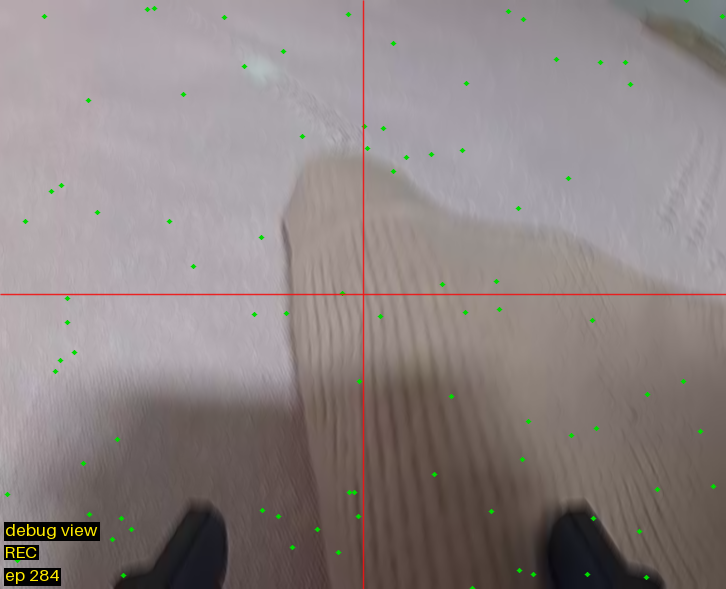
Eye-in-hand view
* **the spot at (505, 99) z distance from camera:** 441 millimetres
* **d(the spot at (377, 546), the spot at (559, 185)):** 292 millimetres
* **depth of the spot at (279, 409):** 180 millimetres
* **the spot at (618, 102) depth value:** 561 millimetres
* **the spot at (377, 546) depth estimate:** 120 millimetres
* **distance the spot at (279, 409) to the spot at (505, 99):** 354 millimetres
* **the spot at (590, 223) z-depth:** 330 millimetres
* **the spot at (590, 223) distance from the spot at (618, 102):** 317 millimetres
